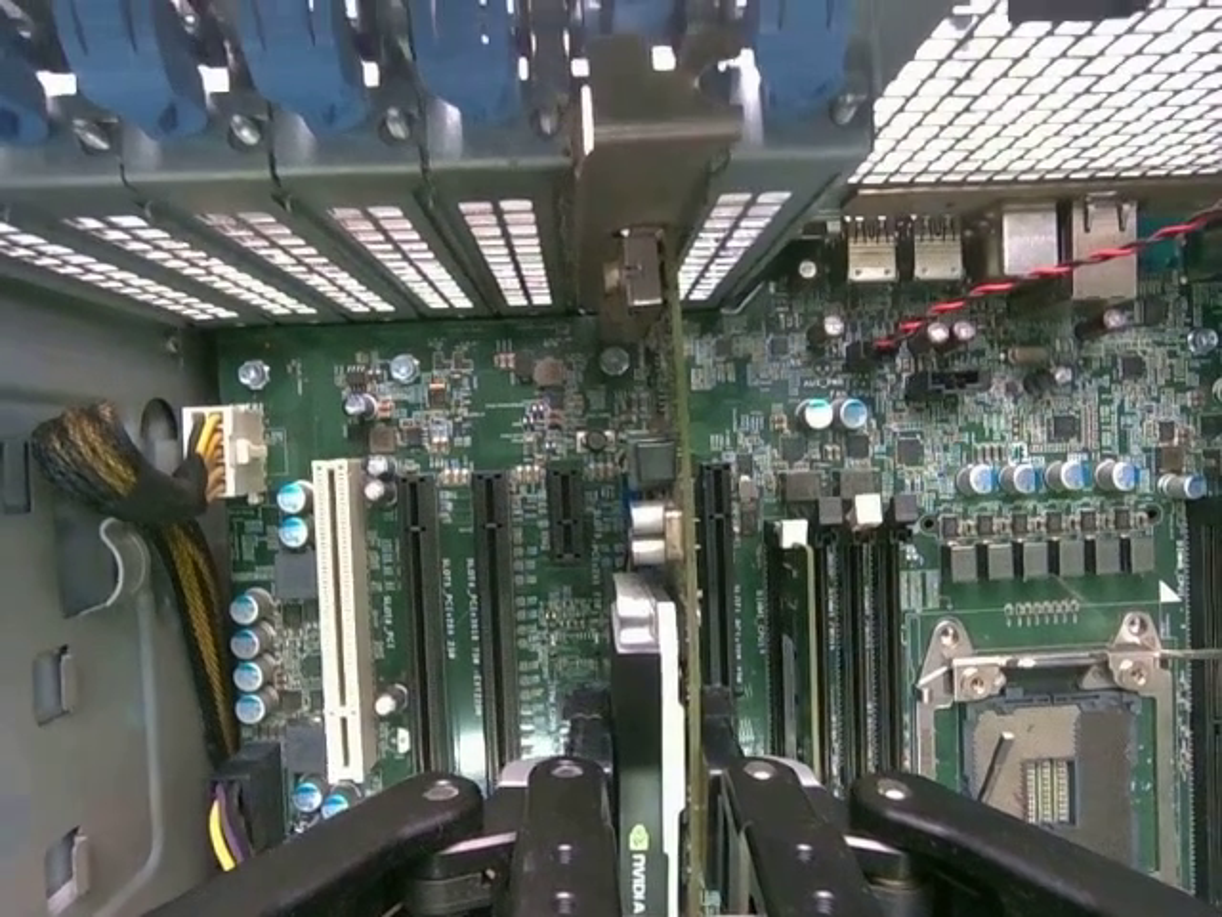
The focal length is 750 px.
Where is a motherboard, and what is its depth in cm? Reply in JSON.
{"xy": [944, 539], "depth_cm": 21.5}
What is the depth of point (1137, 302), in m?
0.216
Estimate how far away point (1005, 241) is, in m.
0.186
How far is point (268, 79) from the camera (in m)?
0.090
